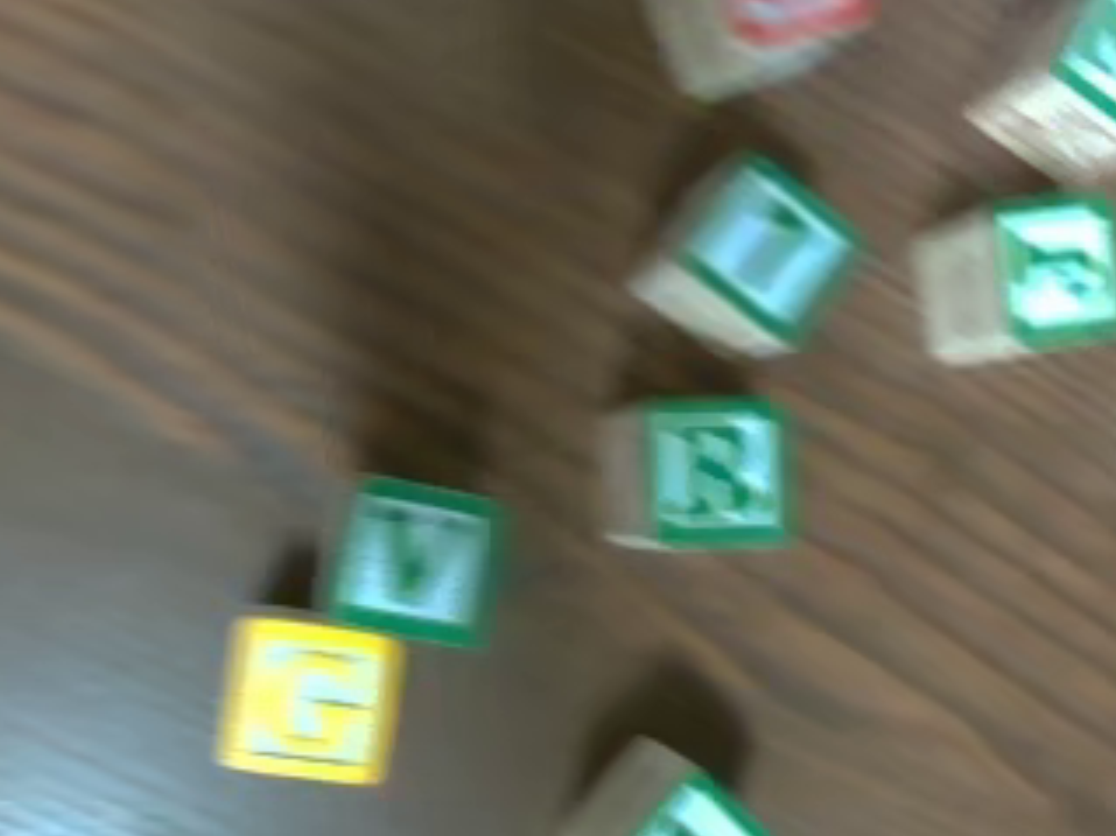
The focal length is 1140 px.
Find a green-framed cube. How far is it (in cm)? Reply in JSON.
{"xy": [739, 274], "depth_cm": 23.6}
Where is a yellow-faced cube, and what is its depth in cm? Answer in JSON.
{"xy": [313, 690], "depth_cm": 22.5}
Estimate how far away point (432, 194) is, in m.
0.257
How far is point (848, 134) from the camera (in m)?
0.270
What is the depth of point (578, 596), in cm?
26.4
